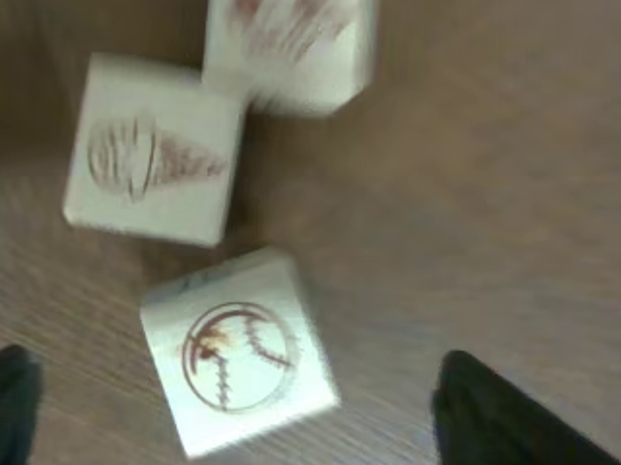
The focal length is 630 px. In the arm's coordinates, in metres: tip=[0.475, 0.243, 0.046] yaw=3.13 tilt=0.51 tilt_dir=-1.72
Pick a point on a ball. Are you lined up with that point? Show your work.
Ball: at (237, 353)
Going straight down, the gripper lands at: (223, 348)
Error right in the image: about 0.002 m
Error up in the image: about -0.001 m
Image right, in the arm's axes = (cos(yaw), sin(yaw)) = (cos(3.13), sin(3.13)) = (-1.000, 0.012)
Image up, in the arm's axes = (-sin(yaw), cos(yaw)) = (-0.012, -1.000)
Move = error right * image right + error up * image up = 0.002 * (-1.000, 0.012) + (-0.001) * (-0.012, -1.000) = (-0.002, 0.001) m
New position = tip + move = (0.475, 0.243) + (-0.002, 0.001) = (0.473, 0.244) m
Distance to move = sqrt((-0.002)^2 + 0.001^2) = 0.002 m
Lined up (within 0.02 m)? 0.002 < 0.02, so yes
